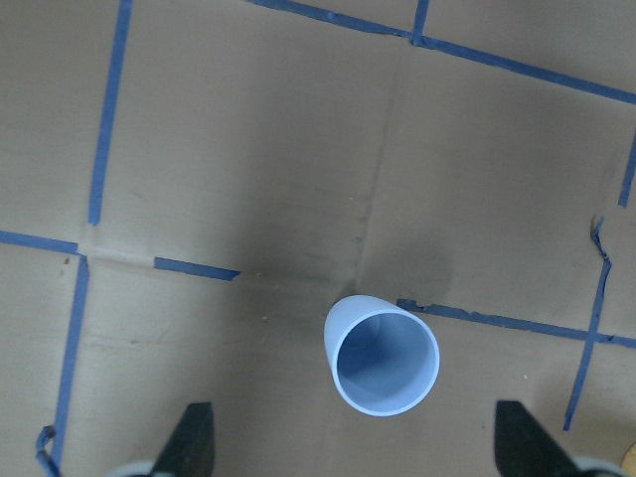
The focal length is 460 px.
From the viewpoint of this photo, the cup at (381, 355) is 41.1cm away.
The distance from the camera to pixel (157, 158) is 39.2cm.
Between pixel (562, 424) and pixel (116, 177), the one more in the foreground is pixel (116, 177).
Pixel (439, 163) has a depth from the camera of 42.5cm.
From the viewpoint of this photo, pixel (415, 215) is 42.7cm away.
